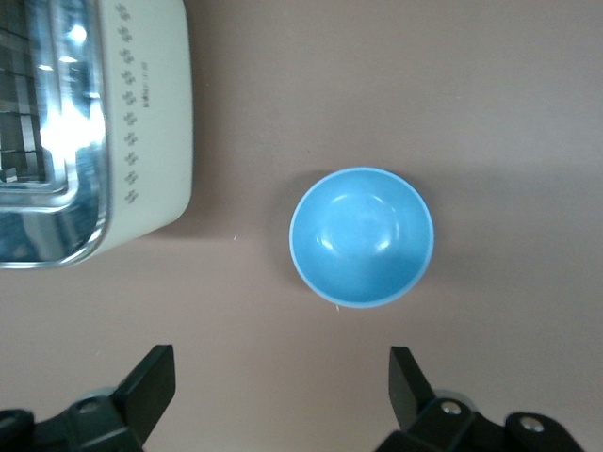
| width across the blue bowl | 14 cm |
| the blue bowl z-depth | 38 cm |
